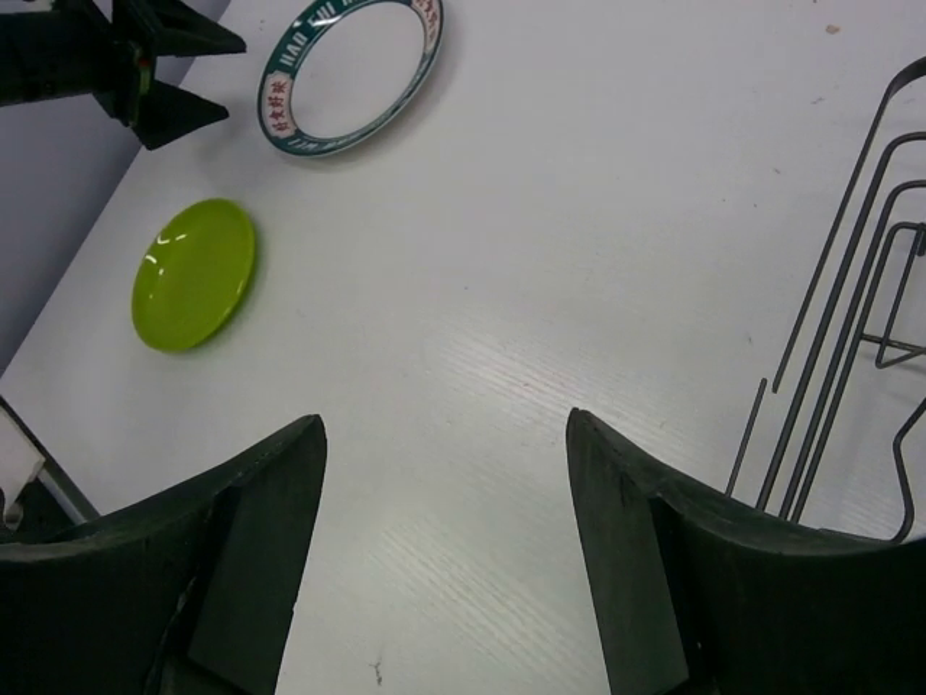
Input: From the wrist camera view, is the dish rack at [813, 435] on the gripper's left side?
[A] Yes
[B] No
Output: B
